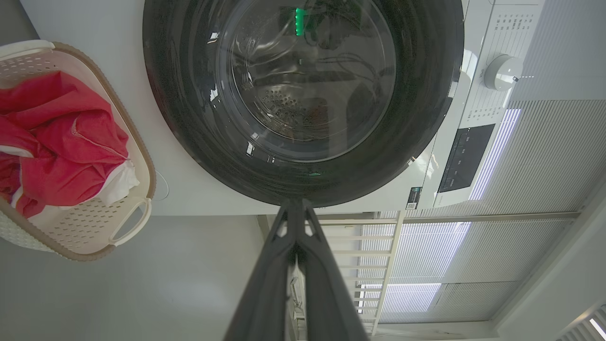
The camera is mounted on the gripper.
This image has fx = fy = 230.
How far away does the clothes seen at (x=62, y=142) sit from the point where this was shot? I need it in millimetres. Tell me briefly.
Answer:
About 321mm.
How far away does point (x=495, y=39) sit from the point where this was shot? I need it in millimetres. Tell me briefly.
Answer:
About 332mm.
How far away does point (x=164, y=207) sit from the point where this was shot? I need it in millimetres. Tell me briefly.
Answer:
About 529mm.
